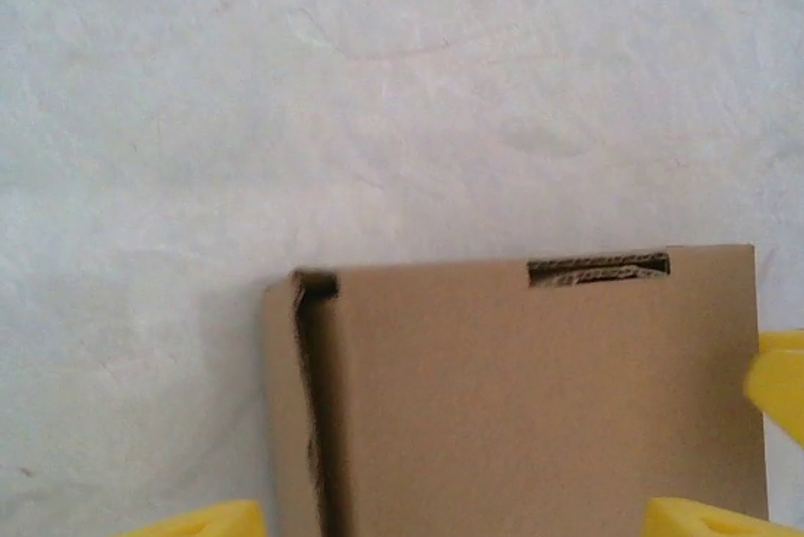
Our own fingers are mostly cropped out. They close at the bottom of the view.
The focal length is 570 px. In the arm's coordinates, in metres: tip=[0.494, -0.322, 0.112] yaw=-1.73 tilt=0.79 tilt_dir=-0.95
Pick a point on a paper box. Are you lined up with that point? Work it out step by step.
Paper box: at (544, 457)
Going straight down, the gripper lands at: (331, 477)
Error right in the image ≈ 0.054 m
Error up in the image ≈ 0.001 m
Image right, in the arm's axes = (cos(yaw), sin(yaw)) = (cos(-1.73), sin(-1.73)) = (-0.159, -0.987)
Image up, in the arm's axes = (-sin(yaw), cos(yaw)) = (0.987, -0.159)
Move = error right × image right + error up × image up = 0.054 × (-0.159, -0.987) + 0.001 × (0.987, -0.159) = (-0.008, -0.053) m
Target = tip + move = (0.494, -0.322) + (-0.008, -0.053) = (0.486, -0.375) m
Distance to move = √((-0.008)² + (-0.053)²) = 0.054 m
Lined up (within 0.02 m)? 0.054 ≥ 0.02, so no
